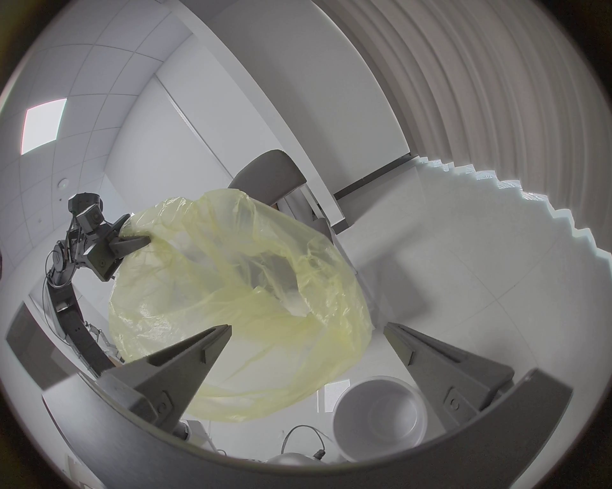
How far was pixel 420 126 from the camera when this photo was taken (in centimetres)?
116.6

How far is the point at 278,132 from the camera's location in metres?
1.01

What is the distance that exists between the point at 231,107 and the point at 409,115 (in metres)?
1.88

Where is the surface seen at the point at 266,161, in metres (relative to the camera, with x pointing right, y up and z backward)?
(-0.164, 0.349, -0.633)

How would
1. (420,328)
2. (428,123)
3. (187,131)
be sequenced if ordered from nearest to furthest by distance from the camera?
1. (420,328)
2. (428,123)
3. (187,131)

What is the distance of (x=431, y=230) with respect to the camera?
0.83m

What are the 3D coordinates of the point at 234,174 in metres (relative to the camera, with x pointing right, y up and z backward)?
(-0.866, 0.862, -1.825)

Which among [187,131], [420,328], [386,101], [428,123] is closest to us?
[420,328]

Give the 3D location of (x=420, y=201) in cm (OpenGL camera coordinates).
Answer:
(86.1, 32.8, -106.2)

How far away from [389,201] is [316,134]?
106.8 cm

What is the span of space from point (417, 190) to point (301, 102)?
1.46 metres

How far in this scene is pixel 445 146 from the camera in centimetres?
101.9

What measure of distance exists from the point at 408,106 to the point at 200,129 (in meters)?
2.29

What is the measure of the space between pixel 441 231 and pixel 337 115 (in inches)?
61.25

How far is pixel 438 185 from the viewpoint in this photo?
1.06 meters

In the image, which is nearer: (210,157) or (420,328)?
(420,328)

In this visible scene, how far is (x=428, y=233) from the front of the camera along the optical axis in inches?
32.73

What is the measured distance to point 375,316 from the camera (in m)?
0.68

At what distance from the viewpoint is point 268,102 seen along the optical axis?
0.89 metres

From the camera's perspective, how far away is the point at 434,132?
102.4 cm

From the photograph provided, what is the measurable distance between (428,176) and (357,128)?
90.7 cm

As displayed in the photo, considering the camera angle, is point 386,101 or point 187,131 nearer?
point 386,101
